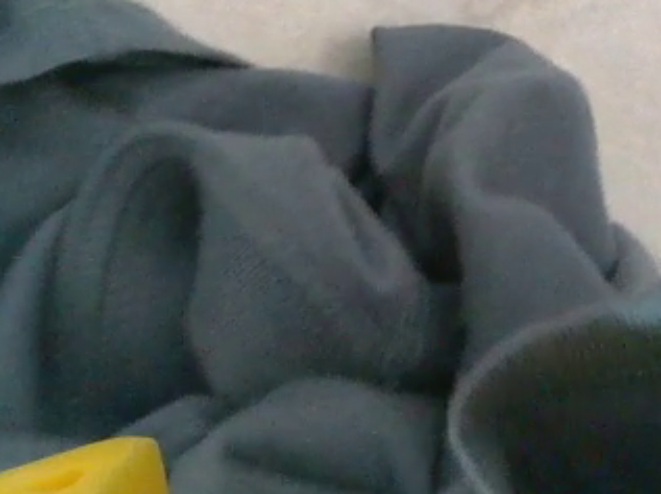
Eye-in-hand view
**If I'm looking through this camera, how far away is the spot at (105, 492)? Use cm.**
Around 8.1 cm.

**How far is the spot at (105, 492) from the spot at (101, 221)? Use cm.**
approx 8.7 cm

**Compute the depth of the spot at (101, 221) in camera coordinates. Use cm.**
The spot at (101, 221) sits about 16.1 cm away.

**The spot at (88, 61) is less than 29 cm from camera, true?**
Yep

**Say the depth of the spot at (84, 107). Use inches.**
About 6.7 in from the camera.

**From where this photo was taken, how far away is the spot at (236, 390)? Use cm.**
Somewhere near 15.4 cm.

